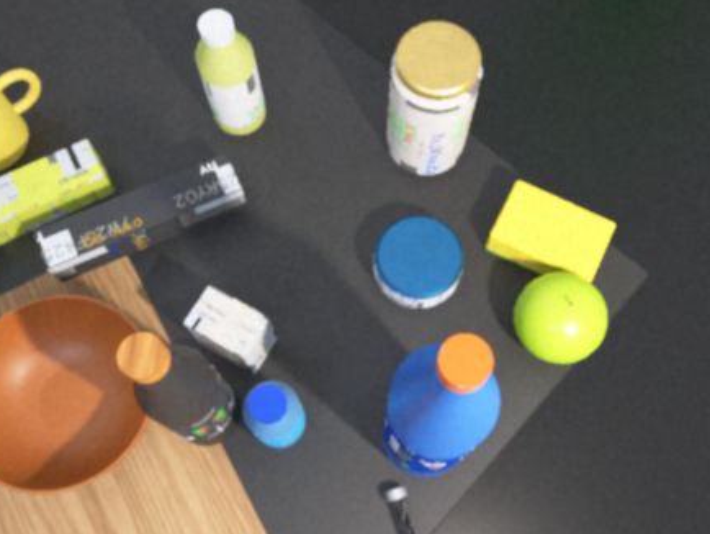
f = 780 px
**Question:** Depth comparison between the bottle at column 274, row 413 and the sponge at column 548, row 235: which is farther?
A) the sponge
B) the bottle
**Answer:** A

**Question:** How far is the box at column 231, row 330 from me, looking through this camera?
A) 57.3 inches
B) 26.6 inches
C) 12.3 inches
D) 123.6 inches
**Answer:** B

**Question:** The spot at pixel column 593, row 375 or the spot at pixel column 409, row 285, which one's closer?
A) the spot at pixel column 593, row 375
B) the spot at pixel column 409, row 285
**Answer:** B

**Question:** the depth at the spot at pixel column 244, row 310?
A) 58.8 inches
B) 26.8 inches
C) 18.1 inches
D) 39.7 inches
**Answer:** B

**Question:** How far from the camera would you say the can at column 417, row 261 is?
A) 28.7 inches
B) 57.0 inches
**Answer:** A

